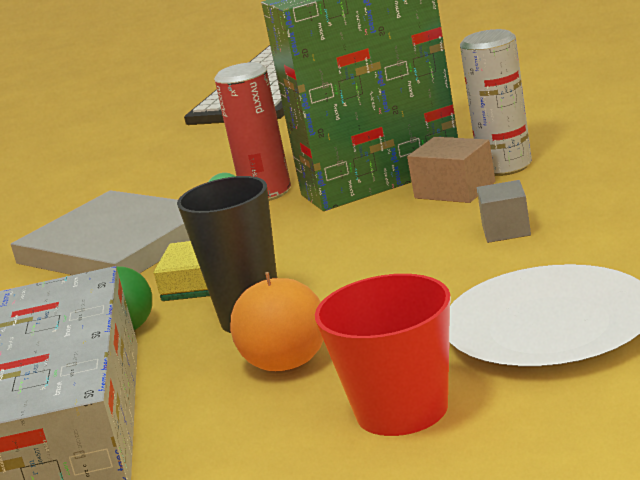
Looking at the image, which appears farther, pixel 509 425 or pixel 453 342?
pixel 453 342

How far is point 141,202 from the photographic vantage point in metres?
1.309

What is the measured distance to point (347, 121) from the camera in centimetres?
123.5

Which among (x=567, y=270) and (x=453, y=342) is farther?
(x=567, y=270)

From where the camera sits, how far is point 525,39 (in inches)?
65.79

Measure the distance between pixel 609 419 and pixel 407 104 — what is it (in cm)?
49.8

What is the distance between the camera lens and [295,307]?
943 millimetres

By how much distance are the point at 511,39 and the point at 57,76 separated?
952 millimetres

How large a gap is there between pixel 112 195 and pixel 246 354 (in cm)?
44.2

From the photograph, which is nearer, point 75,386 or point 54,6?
point 75,386

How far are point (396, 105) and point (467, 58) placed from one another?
8.4 cm

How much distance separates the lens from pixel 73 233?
1.264 m

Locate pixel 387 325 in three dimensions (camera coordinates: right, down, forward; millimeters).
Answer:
(48, 60, 907)

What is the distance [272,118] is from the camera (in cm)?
128.5

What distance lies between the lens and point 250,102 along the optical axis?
1265 millimetres

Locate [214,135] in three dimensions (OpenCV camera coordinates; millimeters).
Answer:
(-126, -125, 1544)

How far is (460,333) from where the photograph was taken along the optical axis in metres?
0.951
